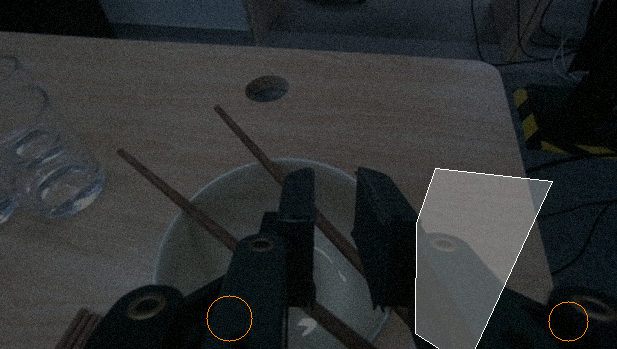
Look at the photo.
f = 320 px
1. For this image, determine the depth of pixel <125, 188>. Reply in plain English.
Seen from the camera, pixel <125, 188> lies at a depth of 10.9 inches.
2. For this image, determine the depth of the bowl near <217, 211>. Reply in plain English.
Measured from the camera, the bowl near <217, 211> is 7.5 inches away.
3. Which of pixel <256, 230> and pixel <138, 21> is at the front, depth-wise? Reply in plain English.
Comparing how far pixel <256, 230> and pixel <138, 21> are from the camera, the nearer is pixel <256, 230>.
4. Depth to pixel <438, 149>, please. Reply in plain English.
The depth of pixel <438, 149> is 11.1 inches.
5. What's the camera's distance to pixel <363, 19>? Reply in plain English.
Pixel <363, 19> lies at roughly 63.6 inches from the camera.
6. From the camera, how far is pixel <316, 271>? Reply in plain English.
From the viewpoint of this photo, pixel <316, 271> is 8.1 inches away.
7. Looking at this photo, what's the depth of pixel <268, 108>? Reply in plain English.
In camera coordinates, pixel <268, 108> has a depth of 13.1 inches.
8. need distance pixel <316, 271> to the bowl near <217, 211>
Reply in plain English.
A string stretched from pixel <316, 271> to the bowl near <217, 211> would measure 2.9 inches.
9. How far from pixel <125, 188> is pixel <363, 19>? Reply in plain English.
A straight line from pixel <363, 19> to pixel <125, 188> would be 63.9 inches long.
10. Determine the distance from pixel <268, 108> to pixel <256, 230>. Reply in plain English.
The 3D distance between pixel <268, 108> and pixel <256, 230> comes to 6.4 inches.
